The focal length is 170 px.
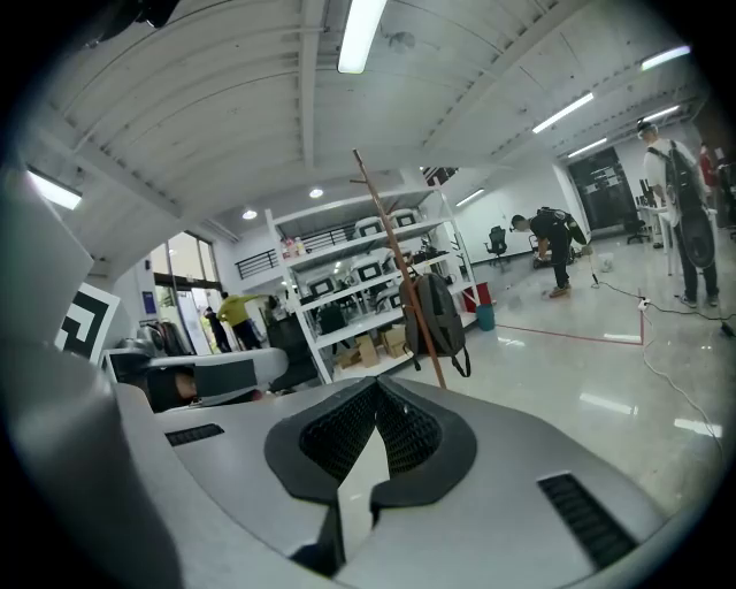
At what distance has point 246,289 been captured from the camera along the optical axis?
547.5cm

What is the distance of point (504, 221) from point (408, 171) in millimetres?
3705

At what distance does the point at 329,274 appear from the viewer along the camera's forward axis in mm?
1721

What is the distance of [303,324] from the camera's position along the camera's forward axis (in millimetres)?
1446

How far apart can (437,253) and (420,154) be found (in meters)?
1.907

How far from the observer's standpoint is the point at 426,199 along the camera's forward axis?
2.283 meters

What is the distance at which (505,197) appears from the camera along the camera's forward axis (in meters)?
3.833

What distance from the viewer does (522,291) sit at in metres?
2.454

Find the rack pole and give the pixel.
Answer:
(391, 249)

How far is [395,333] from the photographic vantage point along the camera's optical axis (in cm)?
169.2

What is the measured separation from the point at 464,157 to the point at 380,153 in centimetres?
185.1

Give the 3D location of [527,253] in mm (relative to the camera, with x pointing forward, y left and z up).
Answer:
(3940, -4315, 1136)

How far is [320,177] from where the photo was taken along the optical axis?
2042mm

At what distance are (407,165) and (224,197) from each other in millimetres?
2697

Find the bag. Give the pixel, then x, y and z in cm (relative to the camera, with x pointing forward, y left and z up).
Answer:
(435, 318), at (80.3, -28.6, -11.8)

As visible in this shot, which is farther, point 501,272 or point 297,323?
point 501,272

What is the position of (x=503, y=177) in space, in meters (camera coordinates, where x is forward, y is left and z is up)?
(3.621, -3.533, 3.216)

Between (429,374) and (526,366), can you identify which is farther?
(429,374)
